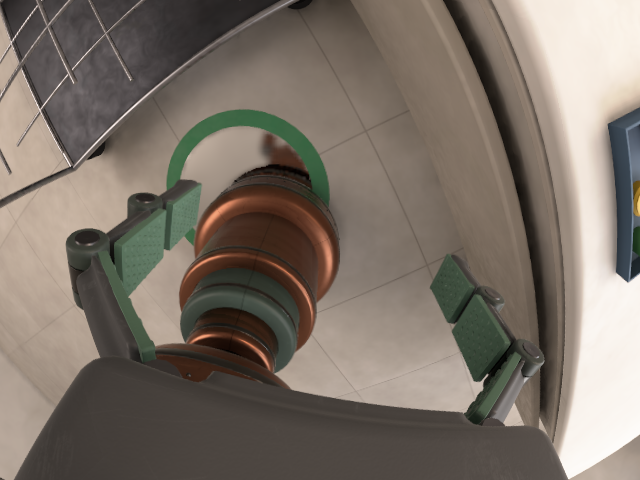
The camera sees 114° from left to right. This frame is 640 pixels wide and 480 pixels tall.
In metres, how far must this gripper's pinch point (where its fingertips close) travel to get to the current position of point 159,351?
0.406

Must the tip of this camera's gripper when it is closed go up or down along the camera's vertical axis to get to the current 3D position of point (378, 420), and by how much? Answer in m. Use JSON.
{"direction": "down", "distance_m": 0.032}

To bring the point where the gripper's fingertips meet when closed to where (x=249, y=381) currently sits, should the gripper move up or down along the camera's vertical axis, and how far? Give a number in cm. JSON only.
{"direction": "down", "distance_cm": 2.6}

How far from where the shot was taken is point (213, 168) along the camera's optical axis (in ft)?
3.658

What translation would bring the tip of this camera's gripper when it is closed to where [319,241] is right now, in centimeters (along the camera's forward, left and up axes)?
(84.3, 0.4, -0.6)

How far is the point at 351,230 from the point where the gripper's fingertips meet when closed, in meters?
1.048

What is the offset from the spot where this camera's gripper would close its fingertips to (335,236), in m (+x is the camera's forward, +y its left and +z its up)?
(0.886, -0.049, 0.011)

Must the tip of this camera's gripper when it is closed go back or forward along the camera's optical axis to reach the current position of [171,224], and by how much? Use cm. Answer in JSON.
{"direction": "back", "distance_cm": 3.8}

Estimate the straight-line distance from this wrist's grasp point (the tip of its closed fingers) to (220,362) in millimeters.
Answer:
363

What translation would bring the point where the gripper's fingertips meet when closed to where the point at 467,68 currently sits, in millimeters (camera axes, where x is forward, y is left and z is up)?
(238, -224, 262)

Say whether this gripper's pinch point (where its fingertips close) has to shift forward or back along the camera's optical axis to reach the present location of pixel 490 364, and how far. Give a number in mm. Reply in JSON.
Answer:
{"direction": "back", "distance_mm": 59}

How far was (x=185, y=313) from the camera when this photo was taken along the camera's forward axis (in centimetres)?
69.4

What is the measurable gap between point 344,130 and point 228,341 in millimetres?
774

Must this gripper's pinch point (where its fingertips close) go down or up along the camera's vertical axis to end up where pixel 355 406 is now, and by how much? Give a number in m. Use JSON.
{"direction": "down", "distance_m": 0.031}

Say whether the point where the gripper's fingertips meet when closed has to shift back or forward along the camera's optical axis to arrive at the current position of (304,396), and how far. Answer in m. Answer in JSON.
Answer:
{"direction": "back", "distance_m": 0.118}

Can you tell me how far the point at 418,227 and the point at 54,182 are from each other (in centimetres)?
164.8

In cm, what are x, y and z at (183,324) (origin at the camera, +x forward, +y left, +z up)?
(70.9, 32.9, -20.4)

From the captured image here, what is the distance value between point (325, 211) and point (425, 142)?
399mm

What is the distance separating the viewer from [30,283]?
1.413 metres

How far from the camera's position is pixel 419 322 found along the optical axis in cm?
140.4
